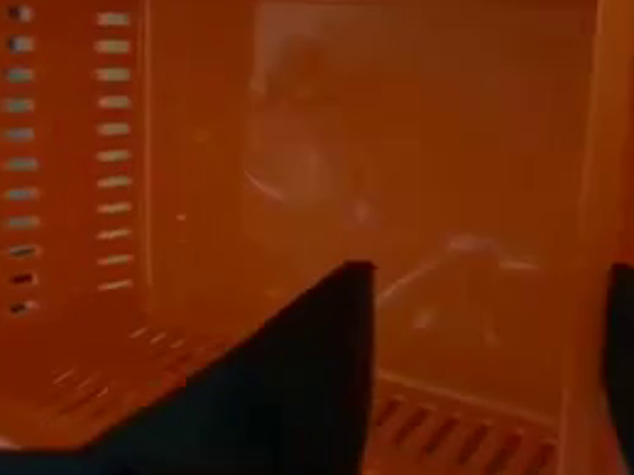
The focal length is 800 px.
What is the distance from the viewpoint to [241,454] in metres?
0.06

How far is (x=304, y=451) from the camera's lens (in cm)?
7.1

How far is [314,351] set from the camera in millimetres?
79

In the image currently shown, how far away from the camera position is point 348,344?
0.09m

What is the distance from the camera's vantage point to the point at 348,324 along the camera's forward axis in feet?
0.29

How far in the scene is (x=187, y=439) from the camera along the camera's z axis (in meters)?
0.06

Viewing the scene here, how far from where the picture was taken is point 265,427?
0.218 feet
